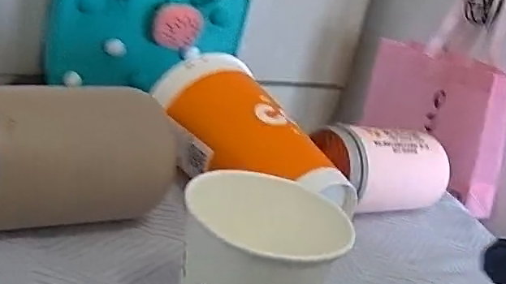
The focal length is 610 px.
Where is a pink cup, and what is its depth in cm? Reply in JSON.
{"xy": [398, 163], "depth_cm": 40.3}
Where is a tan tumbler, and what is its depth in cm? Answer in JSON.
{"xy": [73, 159], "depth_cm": 29.3}
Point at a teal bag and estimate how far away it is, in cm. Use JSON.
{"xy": [141, 18], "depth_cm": 83.5}
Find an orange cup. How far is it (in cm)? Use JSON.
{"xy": [246, 128], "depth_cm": 35.5}
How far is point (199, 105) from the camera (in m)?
0.373
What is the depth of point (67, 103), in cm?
30.1
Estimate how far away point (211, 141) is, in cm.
36.2
